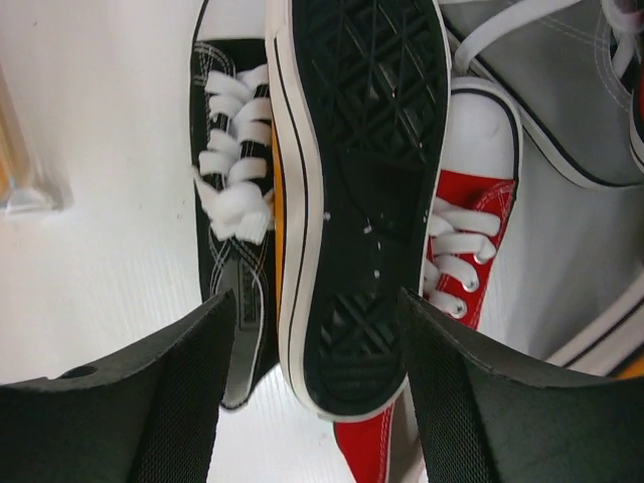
Q: Would turning the camera left swing it away from or toward the red shoe @ column 484, row 140?
Options: away from | toward
A: away from
Q: If this photo were cropped to just its left half, would most of the red shoe @ column 484, row 140 survive the crop?
Options: yes | no
A: no
Q: Moving your eyes upward from the bottom of the picture, which do you hit first: the grey sneaker @ column 561, row 54 or the red shoe @ column 484, row 140?
Options: the grey sneaker | the red shoe
A: the red shoe
Q: A horizontal line sweeps down the photo from the top edge. Which of the grey sneaker @ column 561, row 54 or the red shoe @ column 484, row 140 does it touch first?
Options: the red shoe | the grey sneaker
A: the grey sneaker
